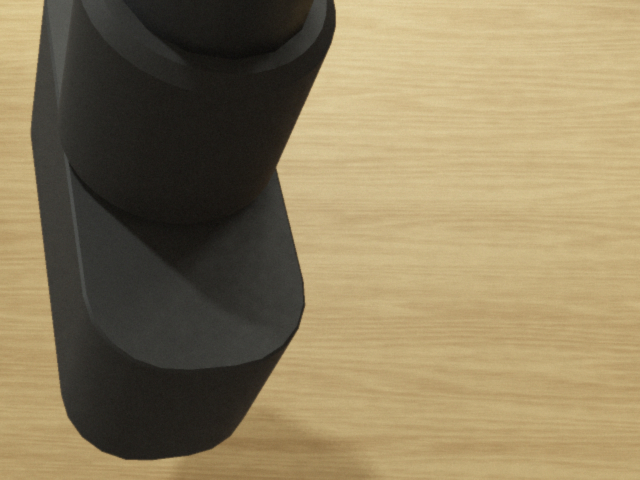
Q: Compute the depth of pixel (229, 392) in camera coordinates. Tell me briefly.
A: Somewhere near 24.7 cm.
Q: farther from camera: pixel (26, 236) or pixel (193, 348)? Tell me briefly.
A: Pixel (26, 236) is the more distant one.
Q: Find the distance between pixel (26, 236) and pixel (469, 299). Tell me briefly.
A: I get 20.4 cm.
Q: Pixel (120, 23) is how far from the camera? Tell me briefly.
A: Approximately 20.4 cm.
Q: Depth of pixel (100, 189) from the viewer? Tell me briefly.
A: Maybe 24.1 cm.
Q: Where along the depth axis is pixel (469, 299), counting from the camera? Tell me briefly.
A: Around 47.2 cm.
